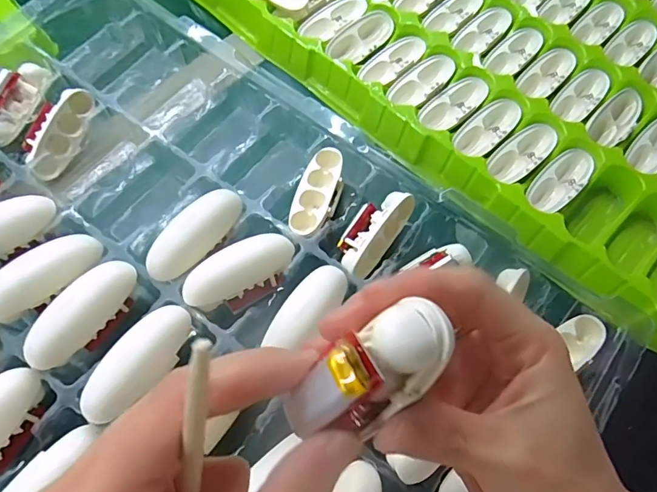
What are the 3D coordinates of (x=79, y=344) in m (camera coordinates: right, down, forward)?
(-0.134, 0.054, 0.257)

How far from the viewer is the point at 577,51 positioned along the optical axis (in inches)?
13.74

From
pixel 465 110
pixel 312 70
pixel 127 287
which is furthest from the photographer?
pixel 312 70

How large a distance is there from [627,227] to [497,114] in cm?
12.2

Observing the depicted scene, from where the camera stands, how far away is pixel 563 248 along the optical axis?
27.5cm

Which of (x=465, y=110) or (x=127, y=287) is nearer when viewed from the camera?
(x=127, y=287)

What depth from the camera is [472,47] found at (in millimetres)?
366

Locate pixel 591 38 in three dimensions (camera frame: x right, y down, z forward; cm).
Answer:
(22.0, -17.3, 36.8)

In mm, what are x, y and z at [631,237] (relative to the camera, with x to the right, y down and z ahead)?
(210, -6, 299)

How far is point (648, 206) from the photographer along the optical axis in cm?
29.6

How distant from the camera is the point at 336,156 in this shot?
0.998 feet

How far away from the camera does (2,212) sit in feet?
0.930

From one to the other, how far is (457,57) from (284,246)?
0.201m

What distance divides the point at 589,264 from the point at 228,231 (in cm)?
22.4

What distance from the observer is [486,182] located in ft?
0.970

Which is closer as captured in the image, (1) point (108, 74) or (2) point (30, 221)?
(2) point (30, 221)

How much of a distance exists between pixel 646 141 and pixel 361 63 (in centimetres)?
21.8

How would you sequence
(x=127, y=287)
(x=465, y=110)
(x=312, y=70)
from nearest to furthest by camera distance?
(x=127, y=287)
(x=465, y=110)
(x=312, y=70)

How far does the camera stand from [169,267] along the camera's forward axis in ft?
0.876

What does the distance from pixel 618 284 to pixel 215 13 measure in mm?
382

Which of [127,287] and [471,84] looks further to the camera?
[471,84]

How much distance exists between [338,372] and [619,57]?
0.387 meters

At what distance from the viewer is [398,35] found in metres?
0.365
